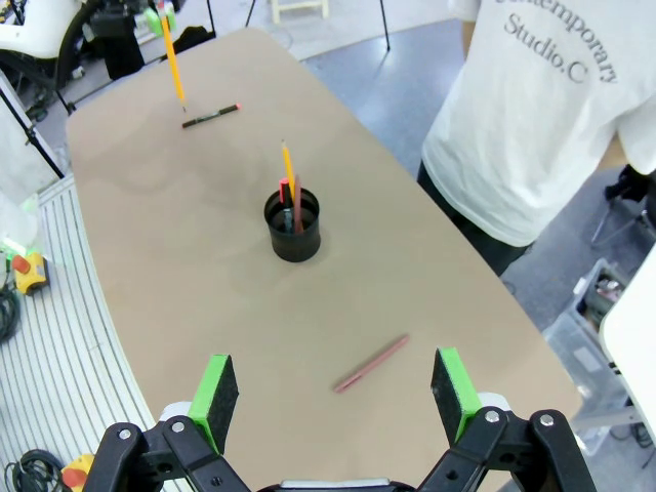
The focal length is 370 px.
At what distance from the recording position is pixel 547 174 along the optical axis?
0.564 m

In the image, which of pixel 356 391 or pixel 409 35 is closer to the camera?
pixel 356 391

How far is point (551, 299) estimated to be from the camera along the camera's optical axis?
5.073 ft

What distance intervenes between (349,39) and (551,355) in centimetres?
250.0

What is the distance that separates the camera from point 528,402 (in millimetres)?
504

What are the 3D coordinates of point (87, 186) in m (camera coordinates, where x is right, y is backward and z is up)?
(-0.522, -0.681, 0.151)

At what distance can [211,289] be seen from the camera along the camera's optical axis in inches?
23.15

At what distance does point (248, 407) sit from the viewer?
510 mm

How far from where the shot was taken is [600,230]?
1668 millimetres

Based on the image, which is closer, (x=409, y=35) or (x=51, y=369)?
(x=51, y=369)

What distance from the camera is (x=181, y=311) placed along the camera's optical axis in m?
0.572

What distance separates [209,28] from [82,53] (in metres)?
1.196

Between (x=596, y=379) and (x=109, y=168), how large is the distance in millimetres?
1979

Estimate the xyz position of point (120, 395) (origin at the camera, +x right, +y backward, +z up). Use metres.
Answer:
(-0.417, -0.631, -0.279)

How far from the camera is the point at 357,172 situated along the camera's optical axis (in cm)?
68.5

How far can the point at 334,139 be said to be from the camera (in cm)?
72.0

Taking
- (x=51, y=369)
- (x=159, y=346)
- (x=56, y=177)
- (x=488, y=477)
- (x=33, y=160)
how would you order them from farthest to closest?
(x=56, y=177) > (x=33, y=160) > (x=51, y=369) > (x=159, y=346) > (x=488, y=477)

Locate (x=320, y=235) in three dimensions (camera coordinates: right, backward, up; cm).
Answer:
(-1.3, -59.1, 3.3)

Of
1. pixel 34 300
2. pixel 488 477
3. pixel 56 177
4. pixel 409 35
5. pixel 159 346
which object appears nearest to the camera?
pixel 488 477

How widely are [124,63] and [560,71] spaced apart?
2036 mm

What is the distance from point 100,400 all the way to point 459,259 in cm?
74.7

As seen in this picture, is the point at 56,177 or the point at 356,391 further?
the point at 56,177

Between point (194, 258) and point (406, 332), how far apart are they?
371 mm
